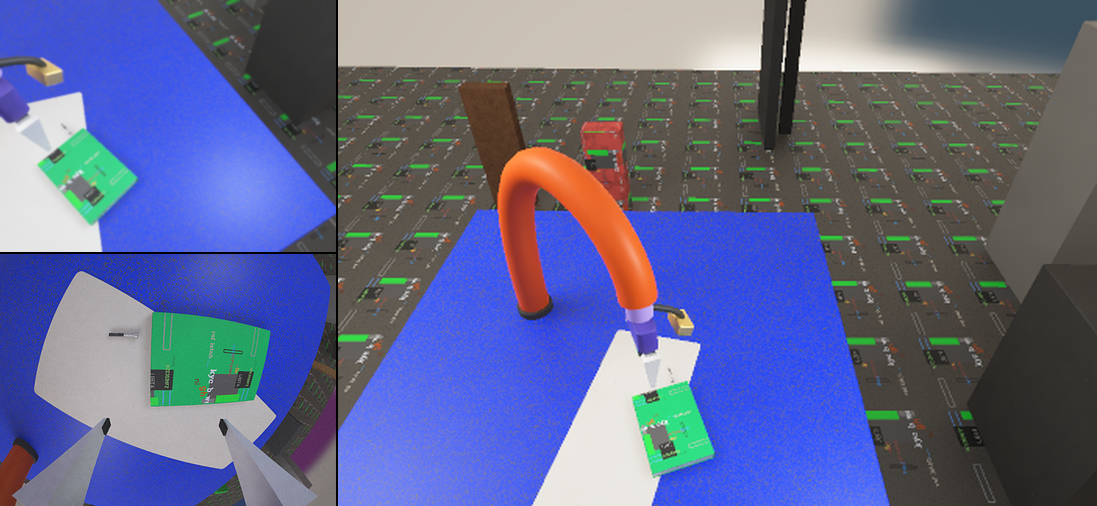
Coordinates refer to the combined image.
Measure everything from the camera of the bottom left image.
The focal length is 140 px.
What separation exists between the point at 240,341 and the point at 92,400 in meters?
0.244

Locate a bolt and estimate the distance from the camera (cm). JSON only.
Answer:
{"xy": [124, 334], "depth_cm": 17.1}

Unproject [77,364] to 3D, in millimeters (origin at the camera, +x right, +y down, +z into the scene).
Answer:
(-133, -23, 181)

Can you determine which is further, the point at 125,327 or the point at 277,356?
the point at 277,356

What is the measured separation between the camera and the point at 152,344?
172mm

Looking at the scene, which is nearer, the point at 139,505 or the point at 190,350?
the point at 190,350

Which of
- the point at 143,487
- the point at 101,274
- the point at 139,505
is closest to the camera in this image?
the point at 101,274

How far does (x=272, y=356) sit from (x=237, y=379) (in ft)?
0.342

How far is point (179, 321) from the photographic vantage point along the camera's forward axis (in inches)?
6.51

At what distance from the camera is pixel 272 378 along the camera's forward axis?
0.248m

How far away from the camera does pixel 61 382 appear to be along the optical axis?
0.187 meters

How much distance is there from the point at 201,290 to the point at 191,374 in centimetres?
12.0

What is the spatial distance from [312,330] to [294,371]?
128mm

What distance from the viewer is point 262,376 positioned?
241 millimetres

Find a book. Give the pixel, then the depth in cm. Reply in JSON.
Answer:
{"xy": [204, 359], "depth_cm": 19.0}

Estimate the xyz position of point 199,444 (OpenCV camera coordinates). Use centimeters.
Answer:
(6.8, 13.9, 28.3)

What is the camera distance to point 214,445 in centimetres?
29.4

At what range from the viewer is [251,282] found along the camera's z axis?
0.552 ft

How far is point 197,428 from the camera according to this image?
260mm
